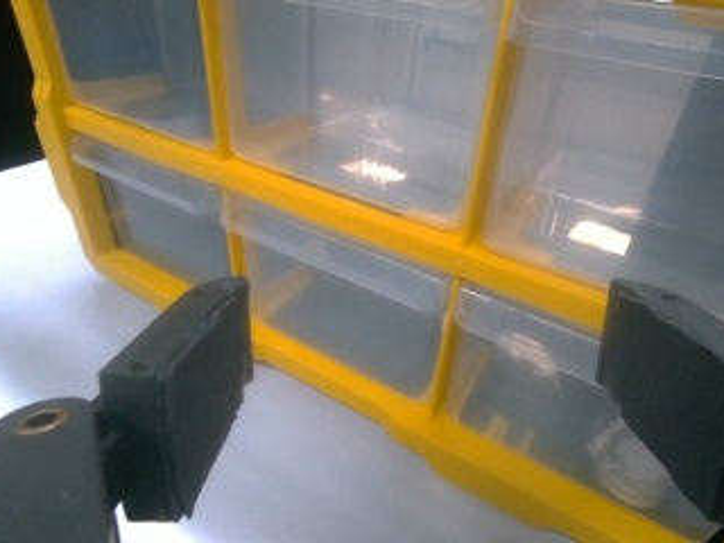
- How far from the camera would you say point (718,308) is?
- 13.4cm
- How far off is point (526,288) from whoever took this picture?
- 16.6cm
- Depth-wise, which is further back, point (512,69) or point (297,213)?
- Point (297,213)
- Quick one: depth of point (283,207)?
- 21.4cm
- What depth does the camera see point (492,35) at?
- 14.0cm
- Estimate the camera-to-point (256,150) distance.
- 21.7cm
